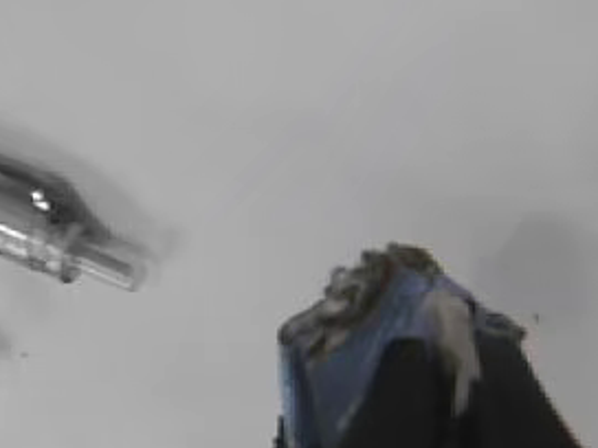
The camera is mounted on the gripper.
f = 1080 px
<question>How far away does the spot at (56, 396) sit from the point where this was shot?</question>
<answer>roughly 22.5 centimeters</answer>
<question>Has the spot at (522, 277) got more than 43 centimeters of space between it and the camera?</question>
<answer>no</answer>
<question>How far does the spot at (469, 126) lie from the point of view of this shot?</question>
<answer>roughly 18.3 centimeters</answer>
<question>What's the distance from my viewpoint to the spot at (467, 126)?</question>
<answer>roughly 18.3 centimeters</answer>
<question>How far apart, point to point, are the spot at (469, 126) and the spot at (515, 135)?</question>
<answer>roughly 0.8 centimeters</answer>
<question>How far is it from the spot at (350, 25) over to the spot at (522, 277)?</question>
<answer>roughly 5.4 centimeters</answer>
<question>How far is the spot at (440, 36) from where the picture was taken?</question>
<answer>roughly 17.8 centimeters</answer>
